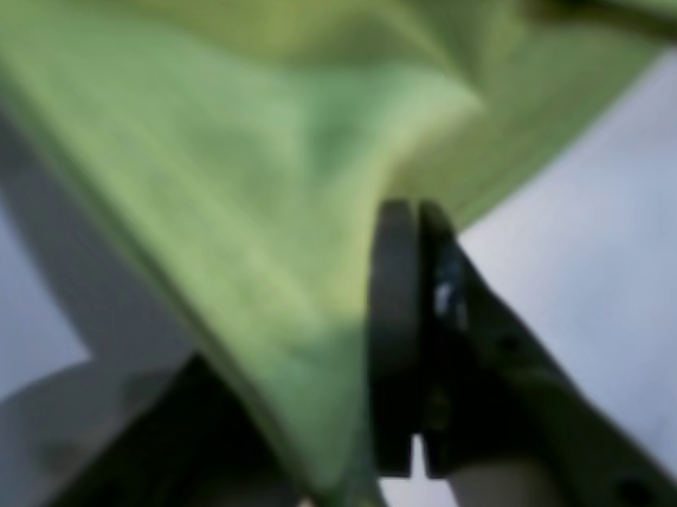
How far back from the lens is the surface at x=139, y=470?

The surface at x=139, y=470 sits about 67 mm away.

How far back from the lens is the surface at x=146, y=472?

The surface at x=146, y=472 sits about 67 mm away.

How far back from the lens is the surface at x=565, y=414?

The surface at x=565, y=414 sits about 72 mm away.

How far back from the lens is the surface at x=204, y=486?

The surface at x=204, y=486 sits about 68 mm away.

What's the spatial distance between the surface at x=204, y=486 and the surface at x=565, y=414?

Straight line: 41 mm.

